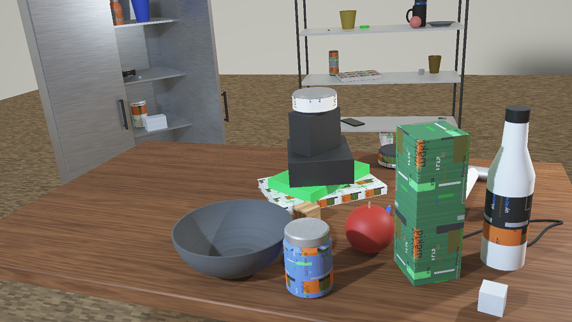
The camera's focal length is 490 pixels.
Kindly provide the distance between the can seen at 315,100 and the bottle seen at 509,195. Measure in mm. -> That's roughly 375 mm.
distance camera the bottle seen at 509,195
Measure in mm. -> Somewhere near 656 mm.
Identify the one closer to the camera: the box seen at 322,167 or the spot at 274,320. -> The spot at 274,320 is nearer.
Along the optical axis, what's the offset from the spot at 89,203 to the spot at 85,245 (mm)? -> Close to -166 mm.
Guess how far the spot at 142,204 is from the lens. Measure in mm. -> 983 mm.
